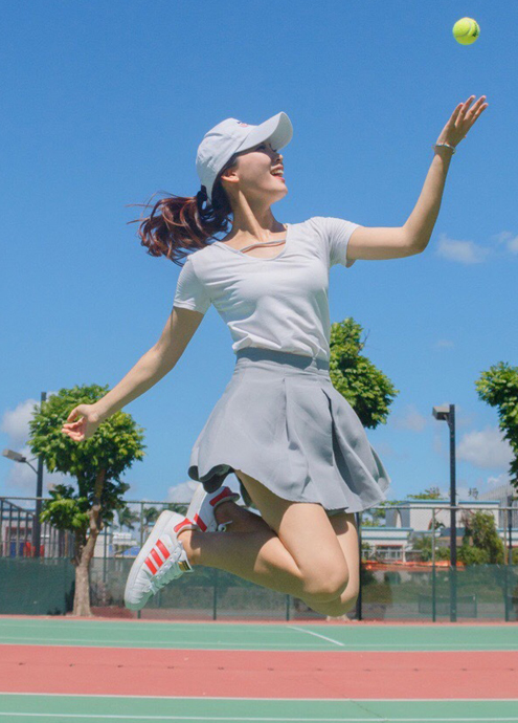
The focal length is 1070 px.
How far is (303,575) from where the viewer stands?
10.5 feet

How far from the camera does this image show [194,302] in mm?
3719

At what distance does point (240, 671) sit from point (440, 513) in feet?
97.9

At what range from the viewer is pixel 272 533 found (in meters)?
3.36

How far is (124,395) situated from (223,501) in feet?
1.83

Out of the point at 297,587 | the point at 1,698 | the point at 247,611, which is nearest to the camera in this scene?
the point at 297,587

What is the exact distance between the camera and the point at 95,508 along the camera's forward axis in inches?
875

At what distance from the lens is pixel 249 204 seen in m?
3.79

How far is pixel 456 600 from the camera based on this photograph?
23248 millimetres

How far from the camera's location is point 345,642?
17717 millimetres

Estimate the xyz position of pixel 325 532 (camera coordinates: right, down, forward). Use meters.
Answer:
(0.20, 0.52, 3.28)

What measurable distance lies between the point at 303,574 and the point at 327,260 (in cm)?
109

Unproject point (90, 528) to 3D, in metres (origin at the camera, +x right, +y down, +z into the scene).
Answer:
(-3.46, 3.42, 22.17)

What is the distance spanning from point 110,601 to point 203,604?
2011 mm

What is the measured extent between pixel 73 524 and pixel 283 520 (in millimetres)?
19623

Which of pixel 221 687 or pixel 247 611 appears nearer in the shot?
pixel 221 687

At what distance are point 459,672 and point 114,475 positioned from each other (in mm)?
11041

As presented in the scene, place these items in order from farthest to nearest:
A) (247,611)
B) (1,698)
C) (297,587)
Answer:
(247,611) > (1,698) > (297,587)

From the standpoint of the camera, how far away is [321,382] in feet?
11.6

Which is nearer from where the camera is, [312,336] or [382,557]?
[312,336]

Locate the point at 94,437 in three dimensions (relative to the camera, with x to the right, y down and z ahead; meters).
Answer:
(-3.33, 1.53, 21.80)

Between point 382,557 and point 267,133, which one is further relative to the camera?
point 382,557

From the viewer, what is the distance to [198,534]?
353 centimetres
